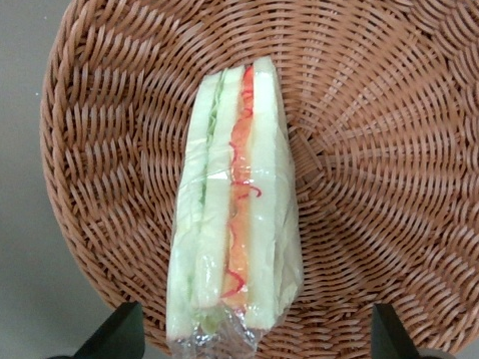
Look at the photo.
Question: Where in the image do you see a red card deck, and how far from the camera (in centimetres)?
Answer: no red card deck in this image

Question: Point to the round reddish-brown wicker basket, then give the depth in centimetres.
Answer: (x=427, y=139), 24.0 centimeters

